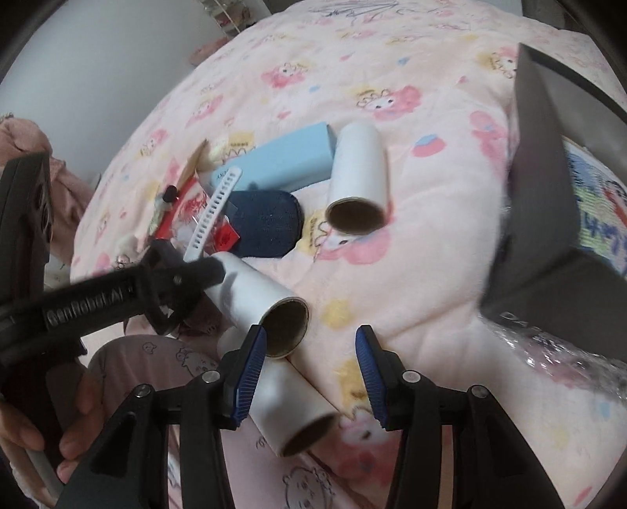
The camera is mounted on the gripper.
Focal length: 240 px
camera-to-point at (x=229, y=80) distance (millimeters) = 357
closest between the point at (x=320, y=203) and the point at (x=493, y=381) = point at (x=493, y=381)
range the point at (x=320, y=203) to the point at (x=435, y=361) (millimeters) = 149
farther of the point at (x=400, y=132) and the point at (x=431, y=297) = point at (x=400, y=132)
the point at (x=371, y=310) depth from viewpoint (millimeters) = 133
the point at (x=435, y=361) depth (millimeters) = 114
